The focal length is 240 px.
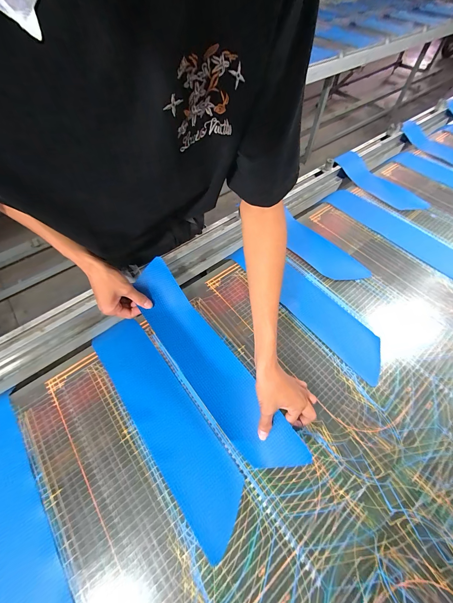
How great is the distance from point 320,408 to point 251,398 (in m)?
0.132

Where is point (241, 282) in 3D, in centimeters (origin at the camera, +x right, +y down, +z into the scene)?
(3.9, -5.0, 60.5)

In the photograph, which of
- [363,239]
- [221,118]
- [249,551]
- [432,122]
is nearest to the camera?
[221,118]

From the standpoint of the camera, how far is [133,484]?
1.288 feet

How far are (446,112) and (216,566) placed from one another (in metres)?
1.756

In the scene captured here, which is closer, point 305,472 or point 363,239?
point 305,472

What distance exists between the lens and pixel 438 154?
3.127 feet

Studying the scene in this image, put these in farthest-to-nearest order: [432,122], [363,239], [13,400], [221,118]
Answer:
[432,122]
[363,239]
[13,400]
[221,118]

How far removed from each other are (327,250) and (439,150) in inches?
32.72

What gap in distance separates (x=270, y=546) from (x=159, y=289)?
1.560ft

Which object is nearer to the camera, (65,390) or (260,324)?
(260,324)

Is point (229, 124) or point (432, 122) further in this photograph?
point (432, 122)

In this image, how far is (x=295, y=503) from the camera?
0.383 meters

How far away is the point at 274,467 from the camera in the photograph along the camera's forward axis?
0.390 meters

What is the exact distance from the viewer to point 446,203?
77.1 cm

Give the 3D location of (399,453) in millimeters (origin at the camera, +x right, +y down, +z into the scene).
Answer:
(308, 269, 420)

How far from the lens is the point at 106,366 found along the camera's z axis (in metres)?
0.497

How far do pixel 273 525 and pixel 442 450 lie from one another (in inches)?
12.95

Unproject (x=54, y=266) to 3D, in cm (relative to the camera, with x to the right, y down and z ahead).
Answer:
(-117.2, -23.7, 161.2)

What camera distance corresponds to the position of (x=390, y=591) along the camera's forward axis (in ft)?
1.096

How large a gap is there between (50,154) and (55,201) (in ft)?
0.175

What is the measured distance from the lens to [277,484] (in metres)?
0.394

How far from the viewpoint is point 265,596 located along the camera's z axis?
1.080 ft
